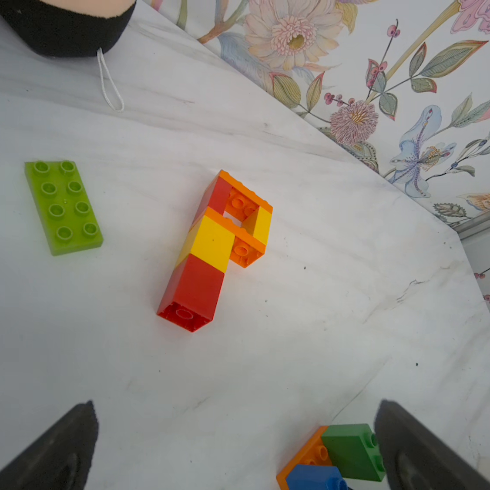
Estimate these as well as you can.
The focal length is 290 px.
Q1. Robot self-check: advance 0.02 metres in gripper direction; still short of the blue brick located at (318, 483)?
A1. yes

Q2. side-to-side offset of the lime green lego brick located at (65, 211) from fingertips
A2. left: 0.117 metres

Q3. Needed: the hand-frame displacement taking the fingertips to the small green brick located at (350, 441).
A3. right: 0.084 metres, down: 0.126 metres, forward: 0.073 metres

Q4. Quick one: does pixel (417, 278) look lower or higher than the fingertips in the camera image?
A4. higher

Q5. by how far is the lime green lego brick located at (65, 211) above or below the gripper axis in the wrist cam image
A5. up: 0.023 metres

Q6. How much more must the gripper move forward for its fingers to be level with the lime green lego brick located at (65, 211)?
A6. ~0.128 metres

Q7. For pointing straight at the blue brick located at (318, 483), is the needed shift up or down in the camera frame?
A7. down

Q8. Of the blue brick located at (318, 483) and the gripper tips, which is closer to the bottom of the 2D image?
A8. the blue brick located at (318, 483)

